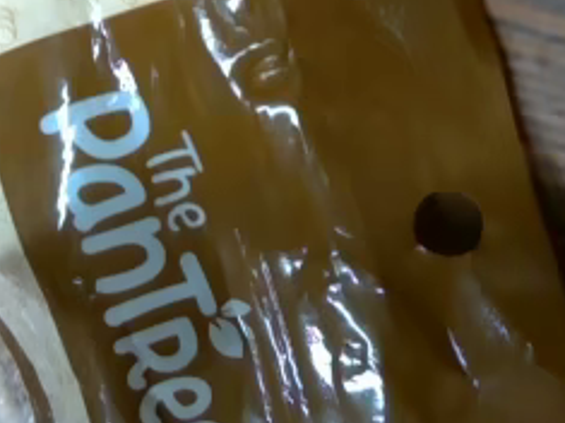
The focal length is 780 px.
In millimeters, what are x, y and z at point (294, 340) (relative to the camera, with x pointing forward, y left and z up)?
(105, -1, -17)

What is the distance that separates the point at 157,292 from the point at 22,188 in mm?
24

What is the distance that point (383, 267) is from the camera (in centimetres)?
10.1

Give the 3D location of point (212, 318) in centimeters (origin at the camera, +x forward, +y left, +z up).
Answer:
(10.7, 1.0, -1.4)

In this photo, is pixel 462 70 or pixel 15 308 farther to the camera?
pixel 15 308

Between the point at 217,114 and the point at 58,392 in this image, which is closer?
the point at 217,114

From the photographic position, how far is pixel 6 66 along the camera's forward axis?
10.5cm

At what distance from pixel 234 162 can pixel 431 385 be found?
0.04 m

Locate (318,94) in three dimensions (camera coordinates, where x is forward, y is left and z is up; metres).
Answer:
(0.095, -0.004, 0.014)

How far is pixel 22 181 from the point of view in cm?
10.8

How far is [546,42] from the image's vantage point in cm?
8.8

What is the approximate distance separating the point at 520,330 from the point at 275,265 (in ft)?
0.10

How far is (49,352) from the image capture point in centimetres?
11.7

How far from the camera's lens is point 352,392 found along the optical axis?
0.346ft

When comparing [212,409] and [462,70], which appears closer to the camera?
[462,70]

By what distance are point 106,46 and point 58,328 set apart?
4.2 cm

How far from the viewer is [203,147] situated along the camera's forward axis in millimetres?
100

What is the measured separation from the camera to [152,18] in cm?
9.7

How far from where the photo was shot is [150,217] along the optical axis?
104 mm

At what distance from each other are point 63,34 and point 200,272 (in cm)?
3.7
